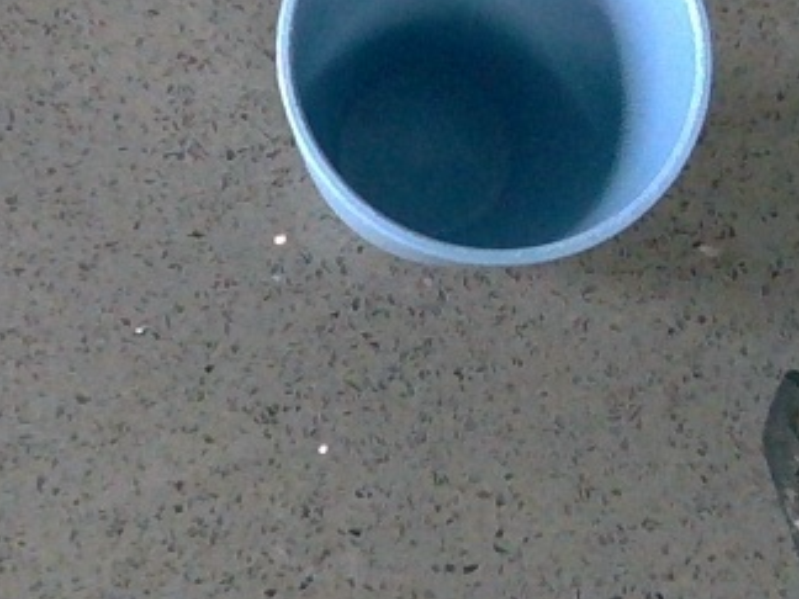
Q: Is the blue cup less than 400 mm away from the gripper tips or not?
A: Yes
